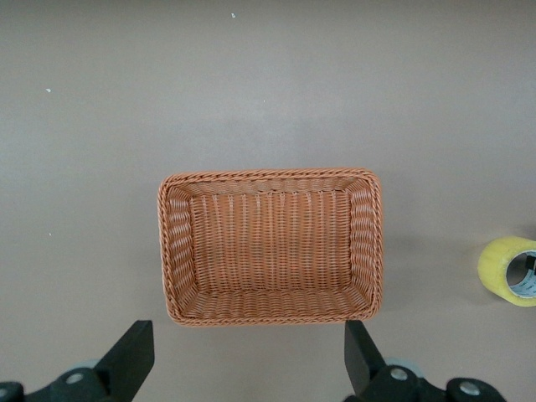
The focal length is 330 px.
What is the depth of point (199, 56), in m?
0.532
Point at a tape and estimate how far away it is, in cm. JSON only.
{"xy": [503, 250], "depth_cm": 53.4}
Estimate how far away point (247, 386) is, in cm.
59.2
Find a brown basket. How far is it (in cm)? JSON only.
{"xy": [265, 246], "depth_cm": 55.8}
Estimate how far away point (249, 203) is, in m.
0.551
